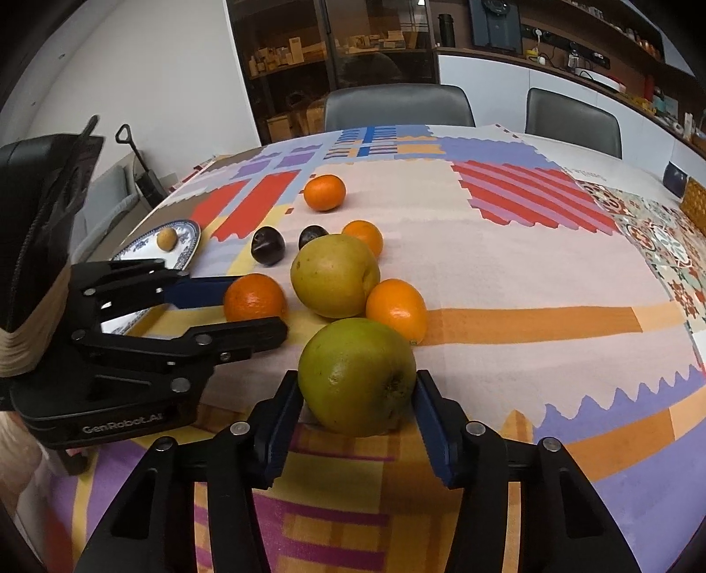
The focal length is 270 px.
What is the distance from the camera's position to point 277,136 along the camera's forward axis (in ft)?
3.68

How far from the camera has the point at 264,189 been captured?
33.3 centimetres

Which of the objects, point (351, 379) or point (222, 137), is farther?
point (222, 137)

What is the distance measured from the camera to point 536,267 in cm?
17.0

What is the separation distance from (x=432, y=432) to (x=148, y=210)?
7.502ft

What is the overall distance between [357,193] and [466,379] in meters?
0.22

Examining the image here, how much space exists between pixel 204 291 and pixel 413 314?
11.8cm

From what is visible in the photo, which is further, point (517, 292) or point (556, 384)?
point (517, 292)

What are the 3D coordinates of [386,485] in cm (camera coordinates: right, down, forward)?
(1.2, 7.8, 9.7)

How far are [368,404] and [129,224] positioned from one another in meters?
2.14

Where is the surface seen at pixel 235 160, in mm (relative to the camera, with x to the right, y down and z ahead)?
(-279, -327, 514)

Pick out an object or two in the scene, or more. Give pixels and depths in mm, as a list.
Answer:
- green apple (358, 375): 89 mm

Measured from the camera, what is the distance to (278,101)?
1049 mm

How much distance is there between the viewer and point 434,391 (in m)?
0.10

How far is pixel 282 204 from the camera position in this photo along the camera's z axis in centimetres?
28.5

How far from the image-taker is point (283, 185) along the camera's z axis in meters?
0.33

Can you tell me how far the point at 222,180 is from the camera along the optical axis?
1.355 ft

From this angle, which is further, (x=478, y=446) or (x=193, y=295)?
(x=193, y=295)
